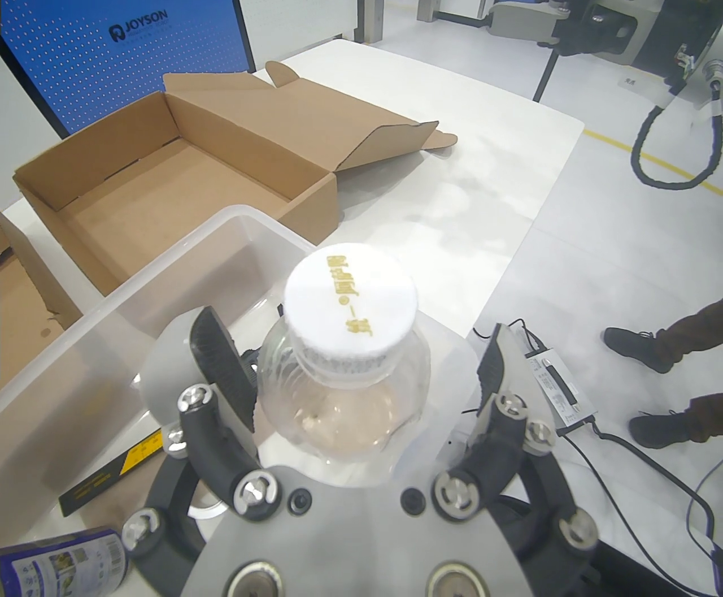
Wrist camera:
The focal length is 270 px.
1. What's the distance to point (245,162) from the camera position in centimetres? Roughly is fine. Digits only.
34
2. Please report the distance between the lens and point (576,478). Answer in centimetres. Roughly is fine. Digits only.
53
3. How far would I have to move to get from point (599,262) to point (245,162) in a straight line in centimetres? Roughly is fine. Digits only.
160
4. How far from point (99,318) is point (174,313) in centimetres? Roughly is fine. Digits only.
4
5. Looking at this photo, is point (587,503) or point (99,318) farther from where the picture was taken?
point (587,503)
6. Compare point (599,262) with point (90,509): which one is closer to the camera?
point (90,509)
7. Point (90,509) from point (587,503), distance in centimetres? Roughly is fine. Digits only.
78
8. Estimate how far from the lens point (174,313) is. Answer in centimetres. Roughly is fine. Digits only.
19
